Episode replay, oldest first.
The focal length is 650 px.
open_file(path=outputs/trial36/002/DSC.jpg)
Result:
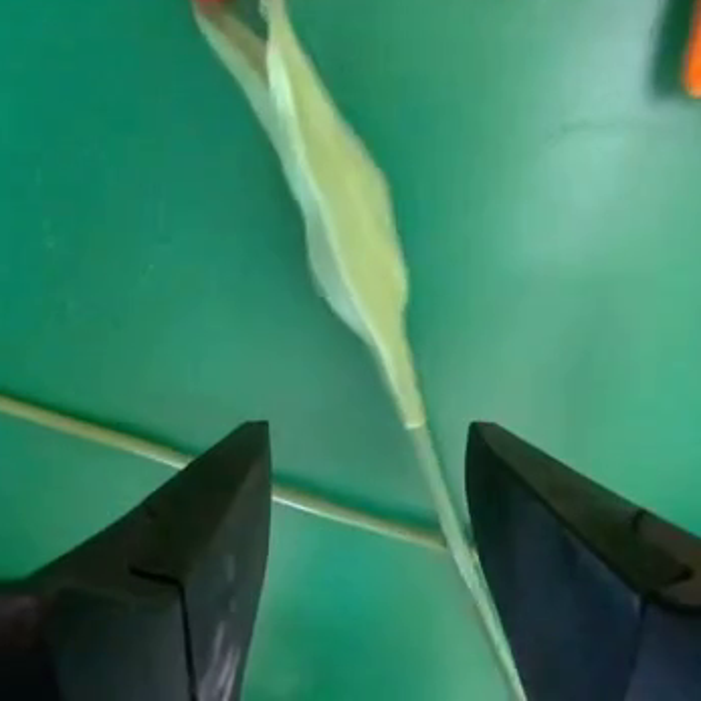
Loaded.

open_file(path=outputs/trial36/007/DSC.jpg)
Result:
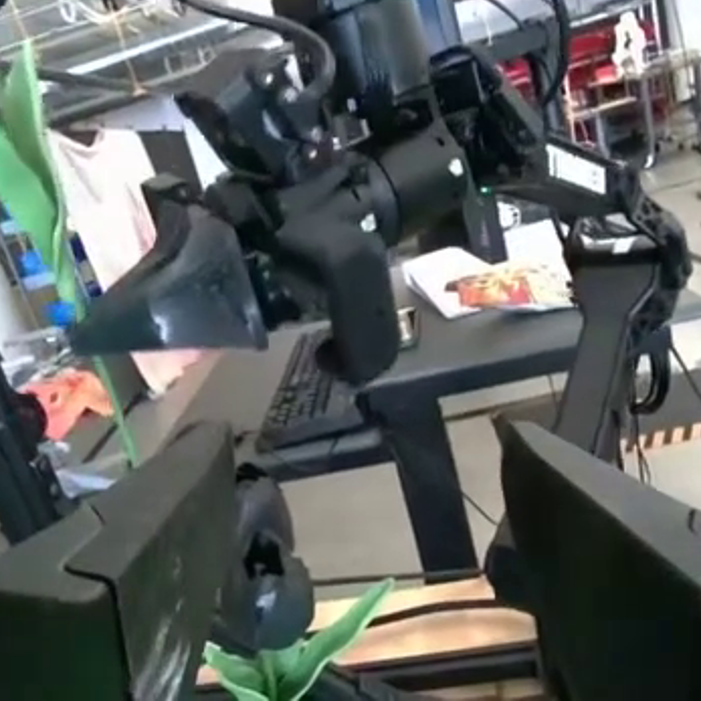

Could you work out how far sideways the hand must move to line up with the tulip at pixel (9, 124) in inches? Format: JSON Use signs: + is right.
{"right_in": -4}
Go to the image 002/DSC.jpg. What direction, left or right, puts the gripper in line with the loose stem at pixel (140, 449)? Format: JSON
{"estimate": "left"}
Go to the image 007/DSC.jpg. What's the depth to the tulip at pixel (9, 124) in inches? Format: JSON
{"estimate_in": 8}
